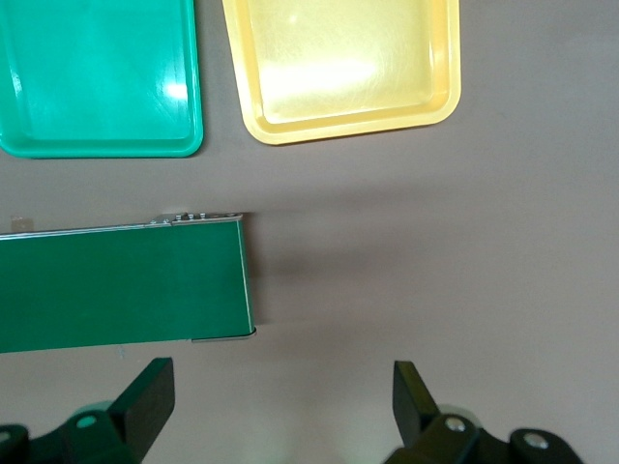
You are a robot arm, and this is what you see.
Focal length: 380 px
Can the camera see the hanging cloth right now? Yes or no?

no

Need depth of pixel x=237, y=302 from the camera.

The depth is 470 mm.

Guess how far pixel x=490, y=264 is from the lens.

It's about 537 mm away.

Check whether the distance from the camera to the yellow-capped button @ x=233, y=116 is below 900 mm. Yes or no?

I can't see the yellow-capped button here.

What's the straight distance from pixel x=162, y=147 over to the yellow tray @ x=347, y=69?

Straight line: 251 mm.

